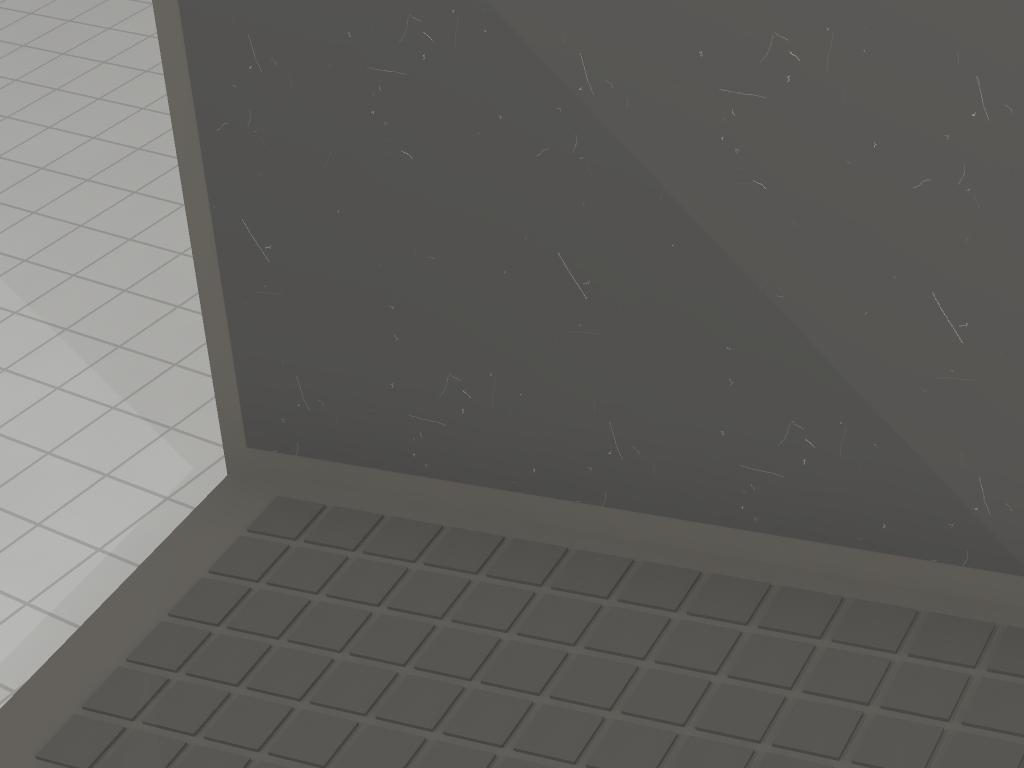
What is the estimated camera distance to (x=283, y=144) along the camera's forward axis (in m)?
0.573

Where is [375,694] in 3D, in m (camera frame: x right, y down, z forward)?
(-0.033, 0.076, 0.532)

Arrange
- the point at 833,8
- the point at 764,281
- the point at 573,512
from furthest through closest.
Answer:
the point at 573,512, the point at 764,281, the point at 833,8

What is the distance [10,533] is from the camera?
644 millimetres

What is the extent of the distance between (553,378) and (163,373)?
19.3cm

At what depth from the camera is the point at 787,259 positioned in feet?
1.684

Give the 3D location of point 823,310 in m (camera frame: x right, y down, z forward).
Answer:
(0.073, -0.017, 0.514)

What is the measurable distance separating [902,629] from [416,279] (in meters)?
0.154

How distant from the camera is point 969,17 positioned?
468 millimetres

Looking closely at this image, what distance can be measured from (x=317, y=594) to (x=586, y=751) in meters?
0.101

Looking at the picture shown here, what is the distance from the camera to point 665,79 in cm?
51.0

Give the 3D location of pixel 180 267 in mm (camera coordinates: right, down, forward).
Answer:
(-117, -41, 769)

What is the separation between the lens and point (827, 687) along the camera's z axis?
50.6cm

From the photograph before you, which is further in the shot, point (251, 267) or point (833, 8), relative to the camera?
point (251, 267)

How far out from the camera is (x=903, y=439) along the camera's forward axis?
20.37 inches

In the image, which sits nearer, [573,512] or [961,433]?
[961,433]

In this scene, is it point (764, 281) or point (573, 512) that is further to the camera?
point (573, 512)

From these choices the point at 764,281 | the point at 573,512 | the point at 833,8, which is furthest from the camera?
the point at 573,512

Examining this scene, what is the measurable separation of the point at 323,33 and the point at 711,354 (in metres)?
0.128

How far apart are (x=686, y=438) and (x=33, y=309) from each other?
30.3 centimetres

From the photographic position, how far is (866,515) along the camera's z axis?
0.531m

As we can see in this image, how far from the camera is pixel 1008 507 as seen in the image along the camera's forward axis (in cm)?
51.1

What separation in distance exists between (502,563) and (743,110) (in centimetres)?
13.9
